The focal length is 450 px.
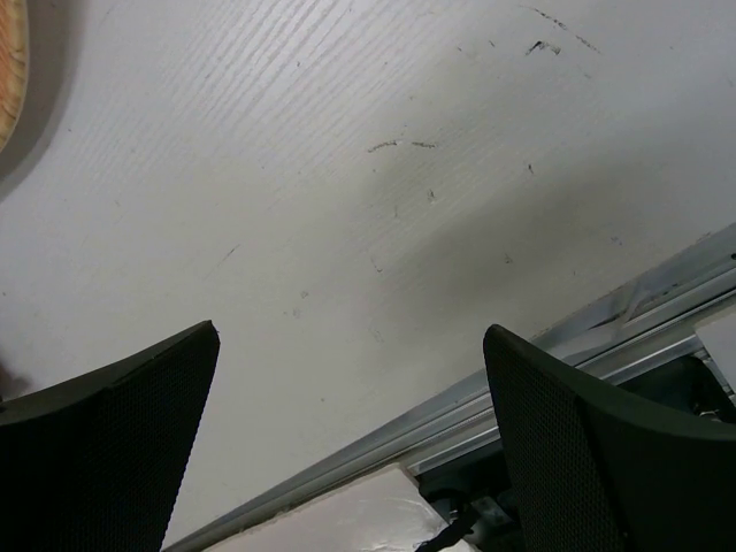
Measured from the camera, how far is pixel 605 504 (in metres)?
0.07

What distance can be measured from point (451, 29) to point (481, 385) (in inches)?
8.00

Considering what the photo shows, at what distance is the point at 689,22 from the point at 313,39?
167 millimetres

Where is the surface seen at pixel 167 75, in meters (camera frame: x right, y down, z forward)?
(-0.108, -0.112, 0.240)

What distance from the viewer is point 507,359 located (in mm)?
124

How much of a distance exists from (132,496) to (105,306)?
10.02 inches

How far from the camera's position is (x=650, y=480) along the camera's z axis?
0.200 ft

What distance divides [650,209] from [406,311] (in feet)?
0.46

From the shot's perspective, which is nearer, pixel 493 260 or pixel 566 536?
pixel 566 536

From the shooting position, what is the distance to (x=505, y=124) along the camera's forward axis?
0.722 feet

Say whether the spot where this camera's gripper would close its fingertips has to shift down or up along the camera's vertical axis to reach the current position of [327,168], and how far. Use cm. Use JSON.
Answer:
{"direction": "up", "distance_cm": 7.9}

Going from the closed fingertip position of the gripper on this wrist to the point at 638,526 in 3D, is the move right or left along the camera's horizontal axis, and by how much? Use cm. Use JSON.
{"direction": "right", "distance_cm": 4.7}

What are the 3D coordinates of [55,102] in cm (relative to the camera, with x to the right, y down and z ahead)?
(-18.1, -10.4, 25.7)

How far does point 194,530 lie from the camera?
406 millimetres

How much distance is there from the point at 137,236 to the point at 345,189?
0.463 feet

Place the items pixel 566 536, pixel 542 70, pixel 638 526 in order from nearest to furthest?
pixel 638 526, pixel 566 536, pixel 542 70

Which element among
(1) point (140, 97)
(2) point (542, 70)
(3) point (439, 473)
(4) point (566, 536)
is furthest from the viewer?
(3) point (439, 473)

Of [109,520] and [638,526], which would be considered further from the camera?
[109,520]

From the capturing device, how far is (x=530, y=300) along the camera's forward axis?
0.26m

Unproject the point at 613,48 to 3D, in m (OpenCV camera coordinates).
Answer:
(0.110, -0.105, 0.199)

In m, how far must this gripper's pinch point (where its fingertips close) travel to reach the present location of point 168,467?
0.07

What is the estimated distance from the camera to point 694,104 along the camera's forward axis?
0.20m

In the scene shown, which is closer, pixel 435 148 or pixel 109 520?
pixel 109 520

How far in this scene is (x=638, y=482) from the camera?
6.4 cm

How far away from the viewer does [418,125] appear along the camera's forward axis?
0.23m

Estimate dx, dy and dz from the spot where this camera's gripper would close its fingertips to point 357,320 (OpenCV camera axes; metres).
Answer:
(-0.001, 0.007, 0.133)

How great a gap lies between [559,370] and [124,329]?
1.011 feet
